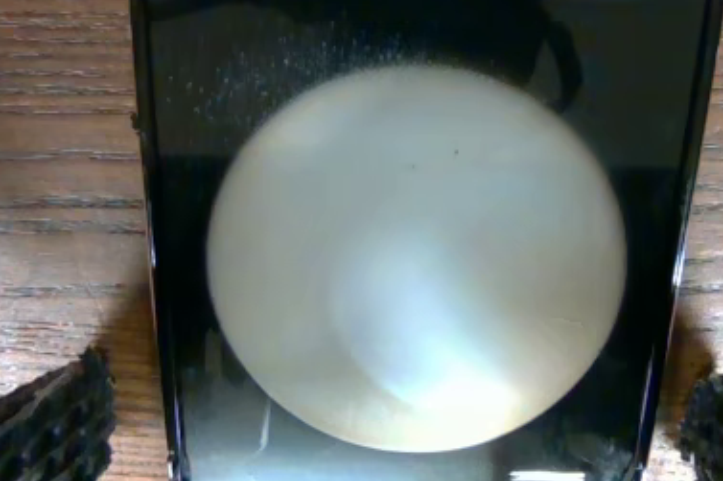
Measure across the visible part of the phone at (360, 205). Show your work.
Physical span: about 7.2 cm
Edges: (146, 205), (687, 205)
Span in pixels = 687 - 146 = 541 px
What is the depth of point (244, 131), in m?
0.079
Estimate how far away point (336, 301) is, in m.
0.084
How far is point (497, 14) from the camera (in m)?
0.076
